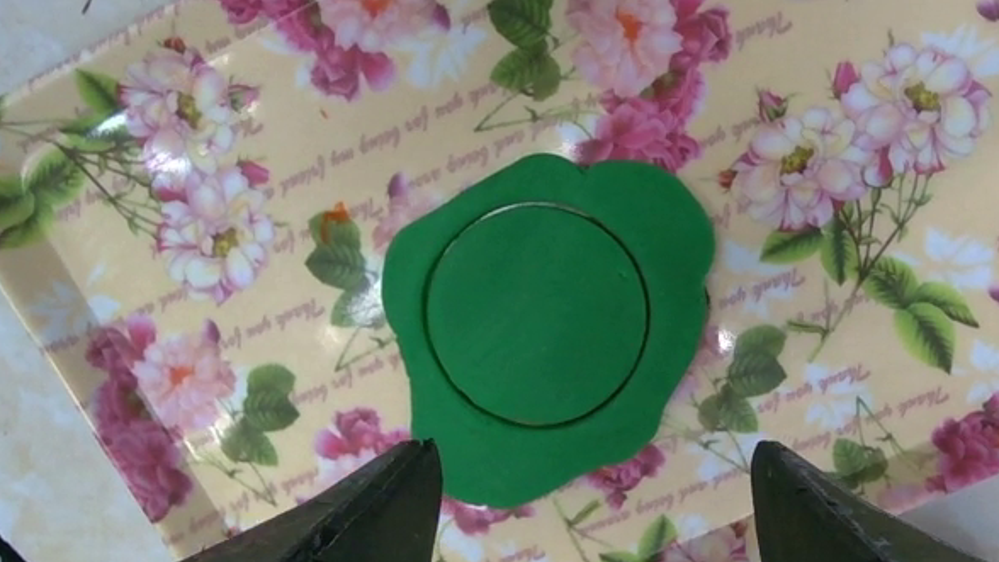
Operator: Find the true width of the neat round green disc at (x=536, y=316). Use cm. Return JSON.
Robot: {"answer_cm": 6.5}
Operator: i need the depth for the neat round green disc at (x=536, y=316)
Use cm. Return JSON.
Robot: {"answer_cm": 21.5}
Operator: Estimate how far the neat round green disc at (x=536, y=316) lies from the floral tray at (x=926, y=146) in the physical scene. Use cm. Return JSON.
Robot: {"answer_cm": 12.1}
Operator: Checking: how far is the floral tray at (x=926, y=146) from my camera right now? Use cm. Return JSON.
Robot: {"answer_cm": 20.7}
